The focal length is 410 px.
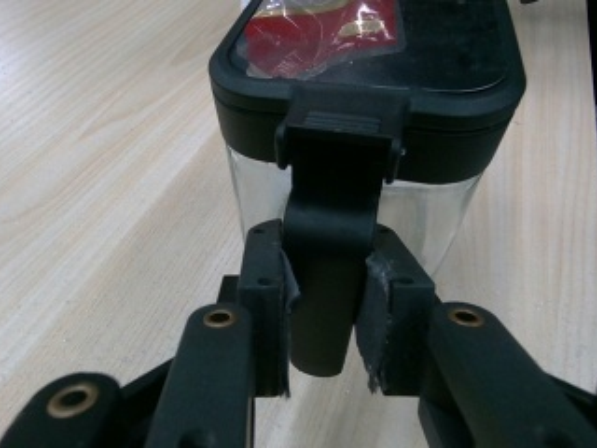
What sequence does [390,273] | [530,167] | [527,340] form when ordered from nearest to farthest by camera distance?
[390,273]
[527,340]
[530,167]

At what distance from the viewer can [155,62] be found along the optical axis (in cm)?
27.6

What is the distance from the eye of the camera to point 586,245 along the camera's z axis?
174mm

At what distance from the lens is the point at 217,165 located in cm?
20.7

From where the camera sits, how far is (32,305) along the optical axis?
156 mm

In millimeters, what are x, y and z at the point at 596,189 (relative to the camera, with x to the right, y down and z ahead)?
(140, -16, 194)

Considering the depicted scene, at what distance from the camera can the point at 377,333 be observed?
8.0 centimetres

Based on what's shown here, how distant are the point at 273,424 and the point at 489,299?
3.67 inches

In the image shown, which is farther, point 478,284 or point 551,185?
point 551,185

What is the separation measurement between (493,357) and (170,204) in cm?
16.0

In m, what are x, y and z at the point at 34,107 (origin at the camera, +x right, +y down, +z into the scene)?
(-0.164, -0.072, 0.244)

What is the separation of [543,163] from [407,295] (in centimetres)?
17.4

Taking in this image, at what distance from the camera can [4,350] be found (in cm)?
14.5

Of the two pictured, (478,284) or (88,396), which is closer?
(88,396)

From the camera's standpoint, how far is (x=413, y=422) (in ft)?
0.425

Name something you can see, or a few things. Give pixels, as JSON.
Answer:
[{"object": "black lid", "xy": [375, 56]}]

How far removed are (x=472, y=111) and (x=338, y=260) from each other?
0.041 m

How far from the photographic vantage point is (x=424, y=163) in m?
0.092
